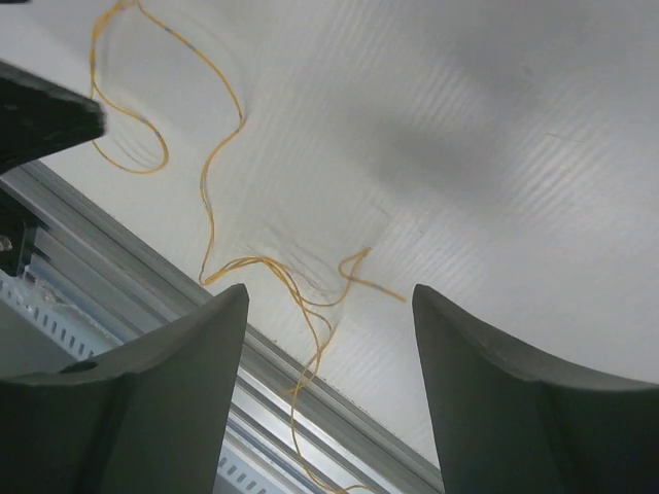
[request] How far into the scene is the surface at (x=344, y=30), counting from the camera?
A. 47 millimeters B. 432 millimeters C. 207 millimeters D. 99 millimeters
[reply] C. 207 millimeters
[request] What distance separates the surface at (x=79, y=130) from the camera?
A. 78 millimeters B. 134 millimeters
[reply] B. 134 millimeters
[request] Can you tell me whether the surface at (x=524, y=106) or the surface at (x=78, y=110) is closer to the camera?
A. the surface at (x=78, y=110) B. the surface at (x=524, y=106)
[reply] A. the surface at (x=78, y=110)
